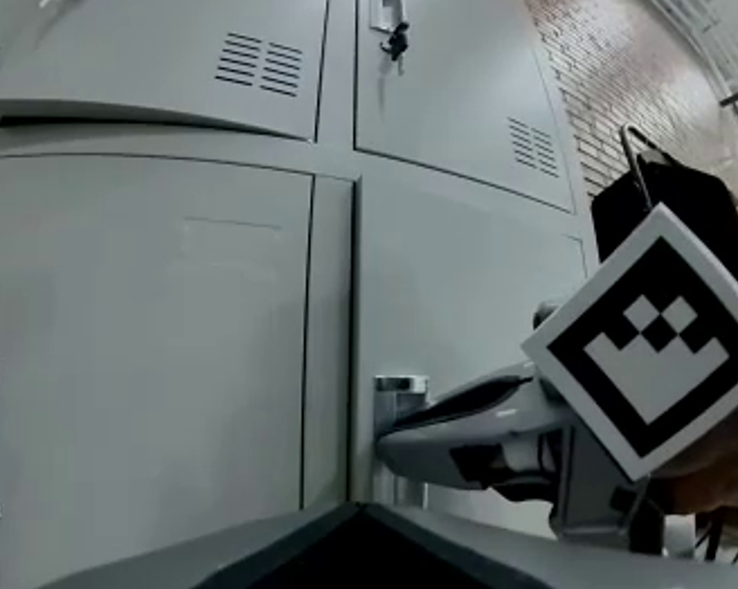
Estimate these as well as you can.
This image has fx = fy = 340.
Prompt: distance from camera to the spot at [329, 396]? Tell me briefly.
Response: Maybe 217 millimeters.

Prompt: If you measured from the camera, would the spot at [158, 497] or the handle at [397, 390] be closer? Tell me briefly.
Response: Should be the spot at [158, 497].

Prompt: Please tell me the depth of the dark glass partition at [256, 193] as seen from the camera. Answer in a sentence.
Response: I can't tell, because I don't see any dark glass partition.

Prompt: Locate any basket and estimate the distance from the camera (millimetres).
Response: I'd need a view that shows the basket, and this one doesn't.

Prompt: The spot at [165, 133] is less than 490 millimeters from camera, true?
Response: Yes.

